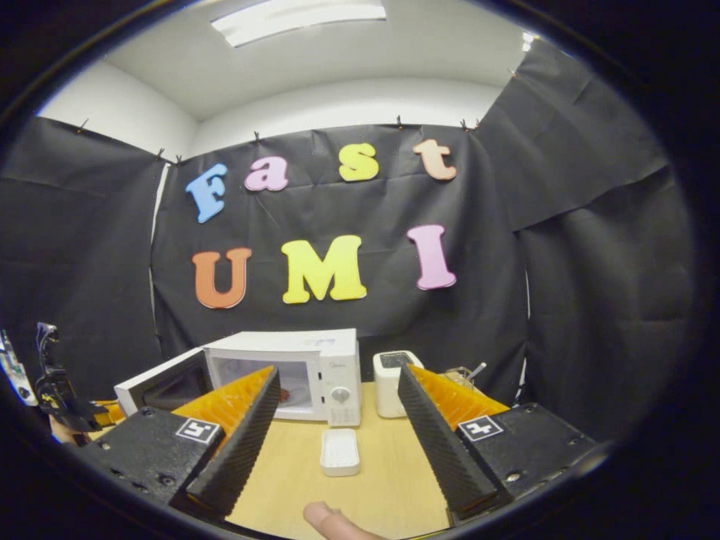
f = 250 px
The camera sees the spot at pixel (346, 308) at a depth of 100.0 centimeters.
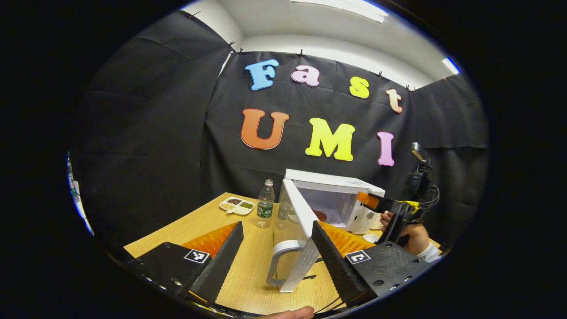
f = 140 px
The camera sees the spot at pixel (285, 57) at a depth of 86.4 centimeters.
